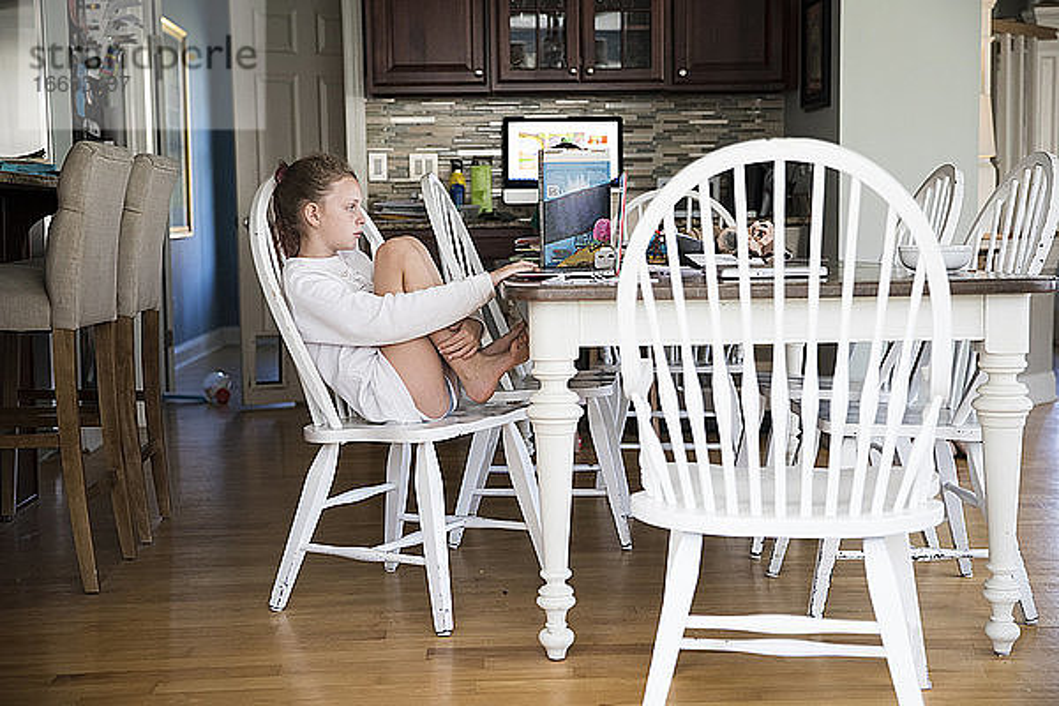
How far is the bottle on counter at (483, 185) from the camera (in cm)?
568.0
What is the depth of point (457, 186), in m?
5.70
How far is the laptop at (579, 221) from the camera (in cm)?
281.6
